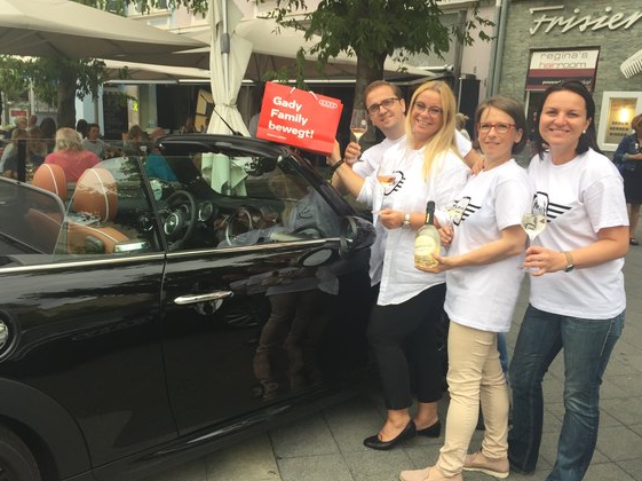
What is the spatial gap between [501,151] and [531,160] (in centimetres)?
25

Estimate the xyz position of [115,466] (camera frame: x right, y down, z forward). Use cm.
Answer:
(-77, 84, 218)

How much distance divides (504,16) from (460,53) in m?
1.14

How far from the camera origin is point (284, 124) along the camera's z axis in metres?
2.93

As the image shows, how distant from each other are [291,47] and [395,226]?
5866mm

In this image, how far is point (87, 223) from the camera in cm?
231

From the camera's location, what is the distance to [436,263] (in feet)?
7.47

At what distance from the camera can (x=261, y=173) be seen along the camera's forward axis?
2.95 meters

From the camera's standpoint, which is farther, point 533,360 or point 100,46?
point 100,46

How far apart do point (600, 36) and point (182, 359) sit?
10733mm

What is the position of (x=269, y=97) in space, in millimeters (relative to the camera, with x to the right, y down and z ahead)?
(-257, -714, 2918)

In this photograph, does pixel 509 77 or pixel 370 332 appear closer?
pixel 370 332

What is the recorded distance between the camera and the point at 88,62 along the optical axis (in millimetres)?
9580

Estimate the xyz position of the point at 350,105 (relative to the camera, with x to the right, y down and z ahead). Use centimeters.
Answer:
(72, -324, 1396)

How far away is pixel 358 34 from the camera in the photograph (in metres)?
5.33

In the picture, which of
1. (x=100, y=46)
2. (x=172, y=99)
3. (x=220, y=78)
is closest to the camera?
(x=220, y=78)

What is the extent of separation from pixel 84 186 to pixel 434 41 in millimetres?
4254

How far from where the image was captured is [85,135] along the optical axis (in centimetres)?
929

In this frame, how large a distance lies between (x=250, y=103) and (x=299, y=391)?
13291 millimetres

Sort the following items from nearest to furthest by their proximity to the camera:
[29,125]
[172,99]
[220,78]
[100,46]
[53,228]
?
1. [53,228]
2. [220,78]
3. [100,46]
4. [29,125]
5. [172,99]

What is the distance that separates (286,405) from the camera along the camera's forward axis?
2743 mm

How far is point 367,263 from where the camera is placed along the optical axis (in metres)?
3.03

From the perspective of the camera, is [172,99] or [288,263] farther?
[172,99]
